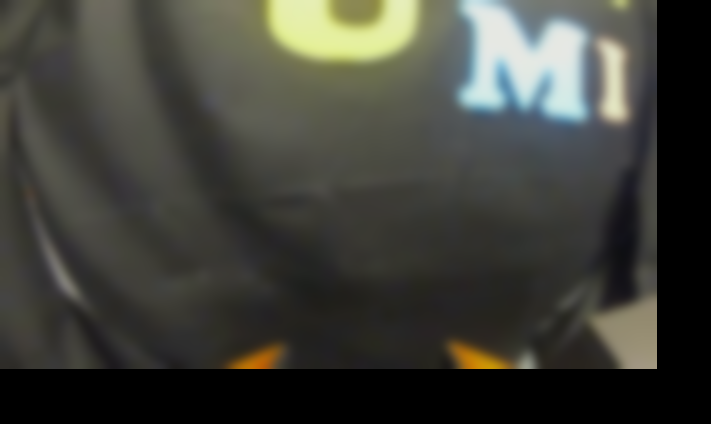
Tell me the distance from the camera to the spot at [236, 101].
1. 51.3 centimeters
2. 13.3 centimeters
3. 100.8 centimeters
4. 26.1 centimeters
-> 1
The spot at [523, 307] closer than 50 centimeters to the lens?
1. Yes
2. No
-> 2
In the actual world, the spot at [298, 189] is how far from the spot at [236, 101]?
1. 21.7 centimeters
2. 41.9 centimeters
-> 1
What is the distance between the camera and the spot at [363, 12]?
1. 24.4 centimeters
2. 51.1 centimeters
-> 2
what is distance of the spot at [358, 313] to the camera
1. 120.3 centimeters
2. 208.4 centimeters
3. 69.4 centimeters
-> 3
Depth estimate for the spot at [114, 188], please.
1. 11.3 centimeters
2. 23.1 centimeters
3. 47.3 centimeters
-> 3
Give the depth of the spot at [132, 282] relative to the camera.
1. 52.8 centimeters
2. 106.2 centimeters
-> 1
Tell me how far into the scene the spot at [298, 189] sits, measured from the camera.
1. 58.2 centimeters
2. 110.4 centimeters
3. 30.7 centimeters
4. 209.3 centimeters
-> 1
